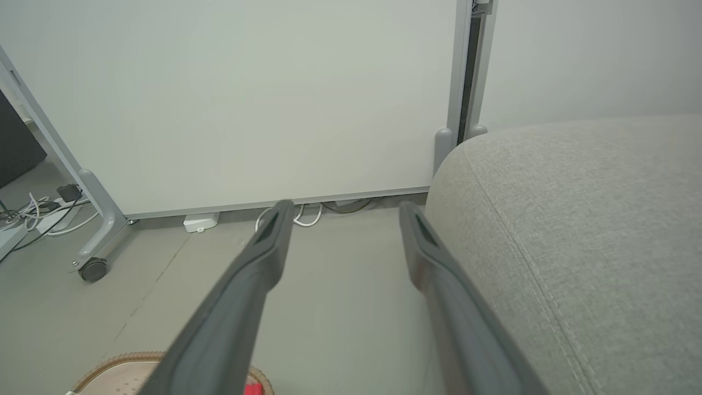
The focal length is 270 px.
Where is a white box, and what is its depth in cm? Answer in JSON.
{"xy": [201, 222], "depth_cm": 80.9}
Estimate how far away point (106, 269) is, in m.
0.726
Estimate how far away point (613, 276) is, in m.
0.162
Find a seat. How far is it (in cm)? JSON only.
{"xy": [592, 220], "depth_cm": 19.8}
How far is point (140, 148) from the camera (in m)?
0.666
